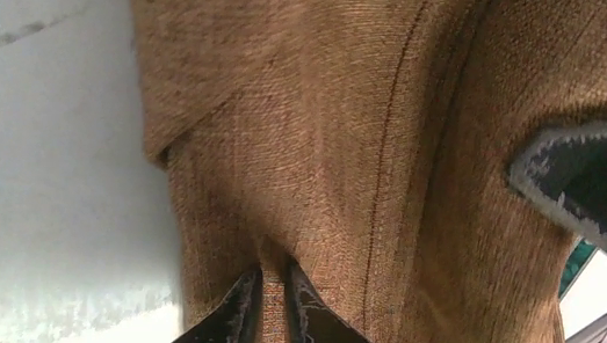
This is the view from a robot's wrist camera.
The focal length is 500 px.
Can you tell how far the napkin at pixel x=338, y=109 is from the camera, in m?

0.130m.

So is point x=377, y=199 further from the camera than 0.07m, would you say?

Yep.

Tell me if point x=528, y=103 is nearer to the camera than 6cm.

Nope.

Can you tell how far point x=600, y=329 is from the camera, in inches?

26.4in.

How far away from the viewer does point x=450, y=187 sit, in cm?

14.2cm.

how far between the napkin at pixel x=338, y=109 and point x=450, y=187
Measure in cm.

4.0cm.

